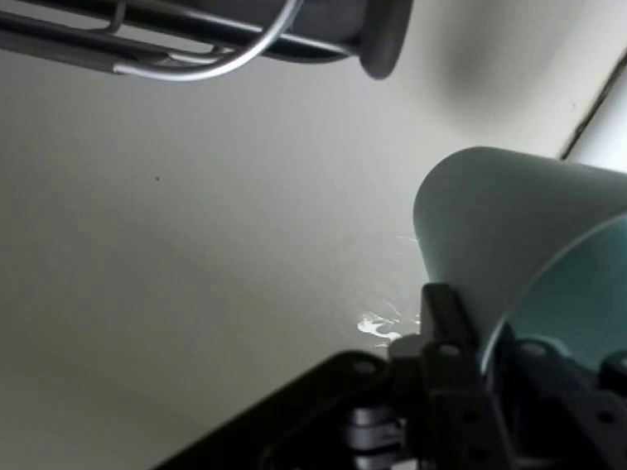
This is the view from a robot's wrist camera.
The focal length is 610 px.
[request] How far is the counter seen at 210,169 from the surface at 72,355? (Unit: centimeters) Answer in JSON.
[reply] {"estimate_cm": 15.2}
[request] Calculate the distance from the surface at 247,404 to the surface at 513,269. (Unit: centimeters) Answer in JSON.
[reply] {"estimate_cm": 27.5}
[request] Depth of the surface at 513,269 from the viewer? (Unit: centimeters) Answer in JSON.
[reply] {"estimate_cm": 13.3}
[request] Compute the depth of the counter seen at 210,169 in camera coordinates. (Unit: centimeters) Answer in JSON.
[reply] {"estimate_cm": 33.1}
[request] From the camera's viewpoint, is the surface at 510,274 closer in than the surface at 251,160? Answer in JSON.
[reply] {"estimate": true}
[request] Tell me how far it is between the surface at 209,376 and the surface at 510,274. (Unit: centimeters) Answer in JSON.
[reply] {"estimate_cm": 27.4}
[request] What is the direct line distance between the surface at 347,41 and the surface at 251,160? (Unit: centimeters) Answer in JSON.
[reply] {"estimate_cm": 9.4}
